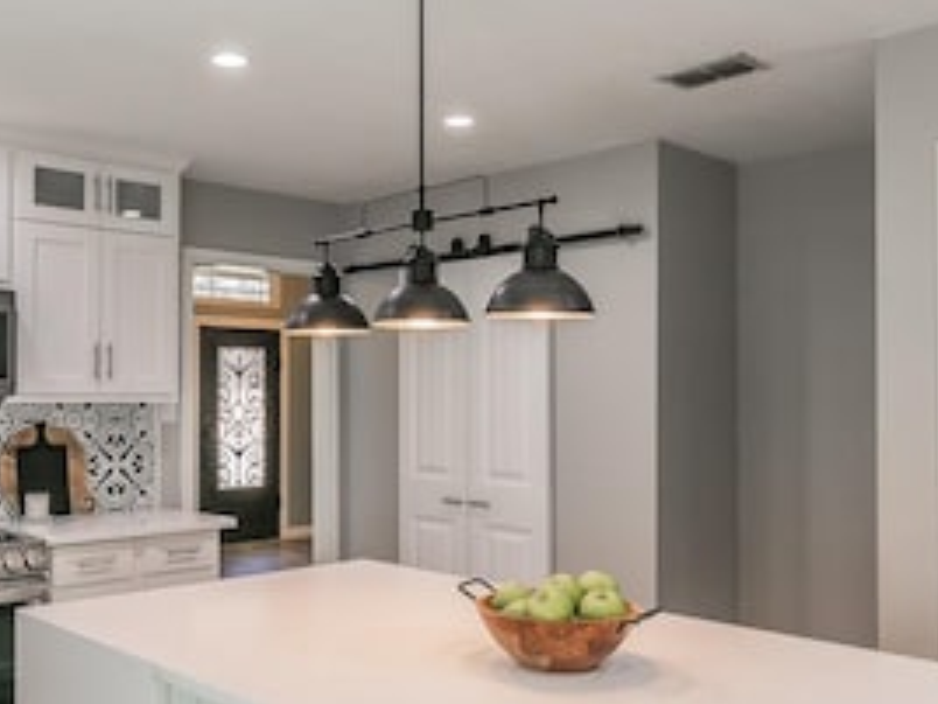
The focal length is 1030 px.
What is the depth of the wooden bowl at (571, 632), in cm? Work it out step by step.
Opposite edges: (465, 598), (659, 609)
Physical size ≈ 34.9 cm
Apparent size = √((659 − 465)² + (609 − 598)²) = 194 px
Distance = focal length × physical size ÷ apparent size = 1030 × 34.9 ÷ 194 = 185.3 cm
